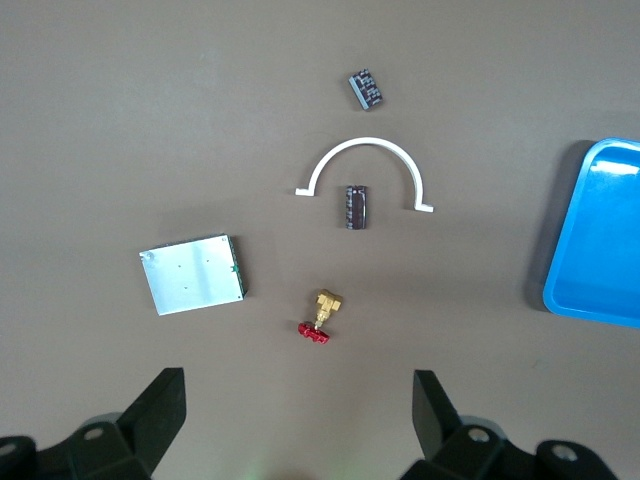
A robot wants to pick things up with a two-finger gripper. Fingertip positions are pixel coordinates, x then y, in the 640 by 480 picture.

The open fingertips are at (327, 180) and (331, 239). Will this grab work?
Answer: No

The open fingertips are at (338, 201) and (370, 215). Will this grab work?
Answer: Yes

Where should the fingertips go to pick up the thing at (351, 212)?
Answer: [[339, 206], [370, 206]]

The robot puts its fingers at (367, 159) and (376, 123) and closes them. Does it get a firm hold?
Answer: Yes

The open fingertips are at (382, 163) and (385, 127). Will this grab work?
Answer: Yes

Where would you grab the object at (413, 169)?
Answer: [[371, 152], [374, 131]]

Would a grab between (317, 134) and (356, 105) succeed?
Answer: No

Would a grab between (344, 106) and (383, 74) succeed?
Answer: Yes

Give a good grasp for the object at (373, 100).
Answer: [[349, 100], [380, 81]]

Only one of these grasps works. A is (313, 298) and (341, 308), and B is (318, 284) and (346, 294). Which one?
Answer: A

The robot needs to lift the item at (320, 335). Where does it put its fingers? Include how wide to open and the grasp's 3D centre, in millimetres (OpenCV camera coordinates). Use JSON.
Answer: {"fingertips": [[309, 308], [332, 318]], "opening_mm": 39, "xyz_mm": [-3, 107, 599]}

